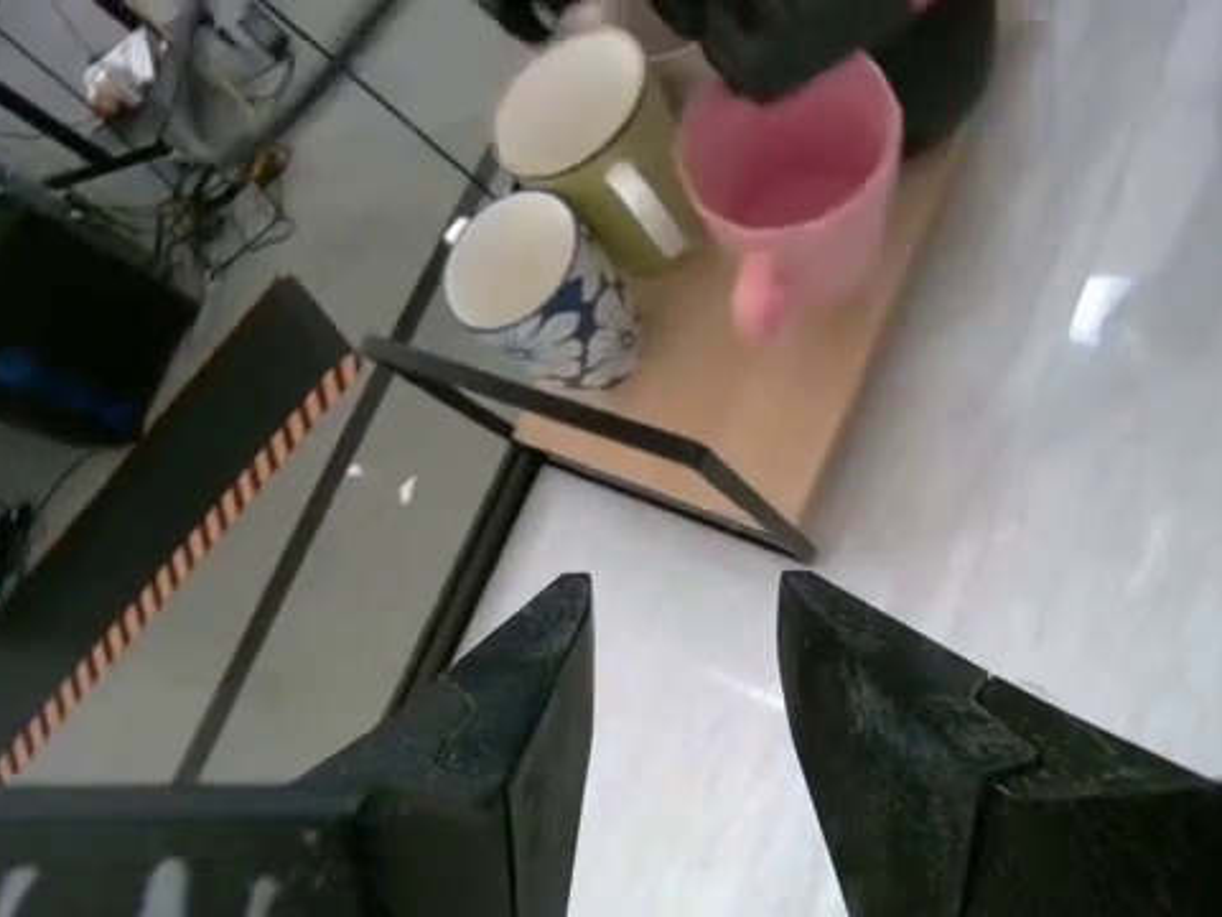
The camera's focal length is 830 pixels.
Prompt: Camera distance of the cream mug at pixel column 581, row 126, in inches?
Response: 16.7 in.

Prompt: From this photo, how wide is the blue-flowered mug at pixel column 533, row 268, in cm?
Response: 7.5 cm.

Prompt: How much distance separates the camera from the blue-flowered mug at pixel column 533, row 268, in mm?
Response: 422 mm.

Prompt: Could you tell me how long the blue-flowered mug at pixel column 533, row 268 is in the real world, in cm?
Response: 11.7 cm.

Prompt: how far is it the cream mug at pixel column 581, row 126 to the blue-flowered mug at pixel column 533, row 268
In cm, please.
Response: 7.9 cm.

